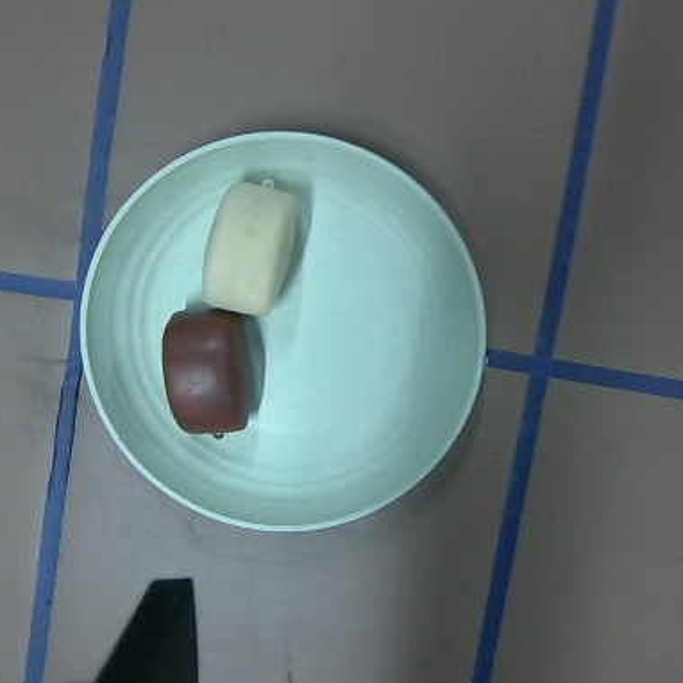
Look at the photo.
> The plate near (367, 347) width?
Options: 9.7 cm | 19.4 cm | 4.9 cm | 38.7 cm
19.4 cm
